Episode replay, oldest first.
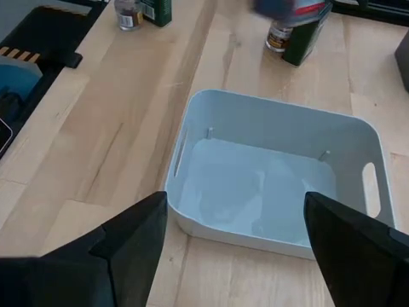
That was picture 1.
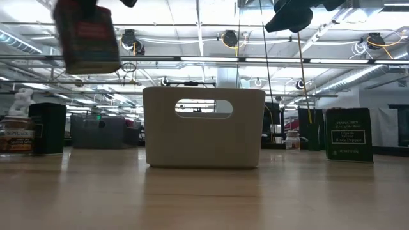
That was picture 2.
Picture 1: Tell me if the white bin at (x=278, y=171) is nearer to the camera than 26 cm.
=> No.
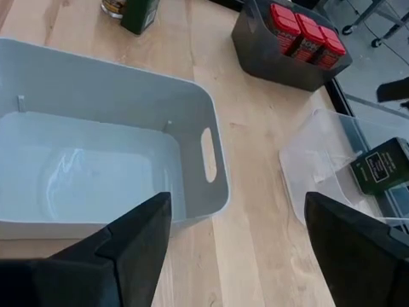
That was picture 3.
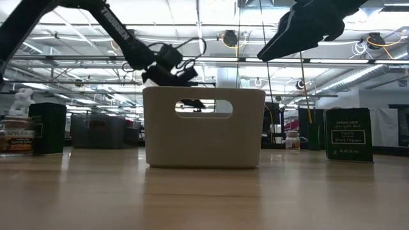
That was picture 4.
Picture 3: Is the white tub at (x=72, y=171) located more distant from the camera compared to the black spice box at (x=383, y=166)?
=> No.
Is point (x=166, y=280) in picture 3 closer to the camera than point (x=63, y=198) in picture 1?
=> Yes.
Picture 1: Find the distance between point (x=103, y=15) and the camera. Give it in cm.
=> About 46.2 cm.
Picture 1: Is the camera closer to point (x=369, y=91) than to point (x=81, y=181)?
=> No.
